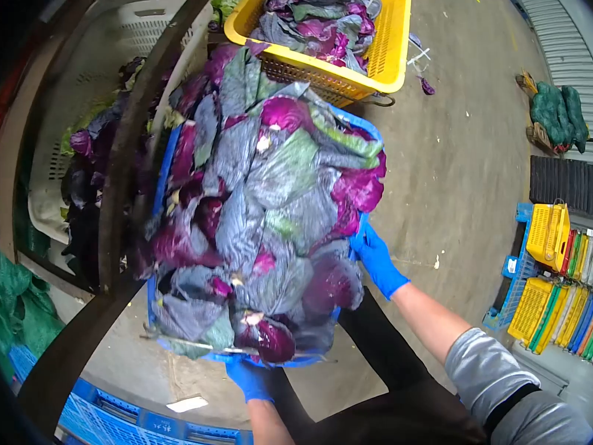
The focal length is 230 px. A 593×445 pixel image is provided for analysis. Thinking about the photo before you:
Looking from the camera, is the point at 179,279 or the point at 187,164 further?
the point at 187,164

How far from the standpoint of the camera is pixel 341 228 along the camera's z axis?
48.6cm

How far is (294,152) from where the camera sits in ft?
1.293

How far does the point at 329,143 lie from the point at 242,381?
0.530m

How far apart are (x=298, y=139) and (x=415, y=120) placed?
0.732 m

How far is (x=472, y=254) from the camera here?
3.707ft

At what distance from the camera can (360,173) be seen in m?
0.480

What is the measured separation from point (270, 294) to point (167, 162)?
0.993 ft

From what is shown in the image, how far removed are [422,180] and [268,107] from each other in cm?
80.4

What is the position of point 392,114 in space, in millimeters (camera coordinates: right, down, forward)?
(373, -438, 782)

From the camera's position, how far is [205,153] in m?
0.333

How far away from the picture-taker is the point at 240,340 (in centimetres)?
43.1

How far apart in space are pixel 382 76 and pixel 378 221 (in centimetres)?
53.7

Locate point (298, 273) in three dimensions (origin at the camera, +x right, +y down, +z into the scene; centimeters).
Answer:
(0.2, 8.7, 38.6)

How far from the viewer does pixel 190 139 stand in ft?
1.196

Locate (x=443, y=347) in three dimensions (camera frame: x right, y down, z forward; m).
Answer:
(0.214, 0.189, 0.250)

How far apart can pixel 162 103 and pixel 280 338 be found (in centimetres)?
52.4

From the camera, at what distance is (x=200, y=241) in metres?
0.336

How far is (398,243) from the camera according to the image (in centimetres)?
89.5
